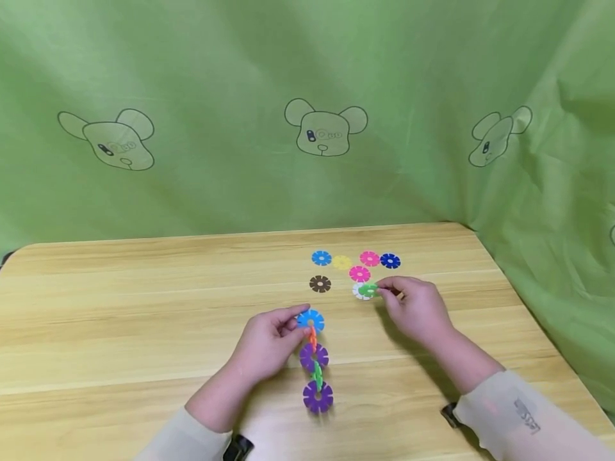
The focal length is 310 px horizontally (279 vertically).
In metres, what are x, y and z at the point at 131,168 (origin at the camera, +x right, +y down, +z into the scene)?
(-0.284, -0.111, 0.485)

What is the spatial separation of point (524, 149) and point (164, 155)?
0.602 m

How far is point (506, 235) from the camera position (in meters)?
0.634

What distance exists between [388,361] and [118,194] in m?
0.562

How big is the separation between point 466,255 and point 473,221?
0.298ft

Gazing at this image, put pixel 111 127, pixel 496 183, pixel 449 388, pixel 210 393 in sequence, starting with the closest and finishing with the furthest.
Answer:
pixel 210 393 < pixel 111 127 < pixel 449 388 < pixel 496 183

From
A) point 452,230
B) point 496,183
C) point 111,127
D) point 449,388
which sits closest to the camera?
point 111,127

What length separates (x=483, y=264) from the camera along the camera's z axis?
0.673m

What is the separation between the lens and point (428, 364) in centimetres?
51.3

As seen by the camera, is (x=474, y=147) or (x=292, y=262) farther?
(x=292, y=262)

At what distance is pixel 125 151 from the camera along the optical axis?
18.05 inches

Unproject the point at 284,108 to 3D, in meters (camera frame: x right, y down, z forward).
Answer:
(-0.034, -0.198, 0.451)

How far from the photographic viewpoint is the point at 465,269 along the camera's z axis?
658mm

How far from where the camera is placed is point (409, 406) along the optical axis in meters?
0.467

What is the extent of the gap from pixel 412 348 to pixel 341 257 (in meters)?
0.230

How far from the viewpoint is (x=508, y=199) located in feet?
1.990

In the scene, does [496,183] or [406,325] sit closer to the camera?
[406,325]

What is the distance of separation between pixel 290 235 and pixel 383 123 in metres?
0.327

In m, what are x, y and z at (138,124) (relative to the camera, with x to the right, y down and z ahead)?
(-0.242, -0.168, 0.431)

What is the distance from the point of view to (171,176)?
1.714ft

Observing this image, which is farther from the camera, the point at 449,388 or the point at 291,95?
the point at 449,388

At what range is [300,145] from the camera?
510 millimetres

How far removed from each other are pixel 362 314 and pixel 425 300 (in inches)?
6.42
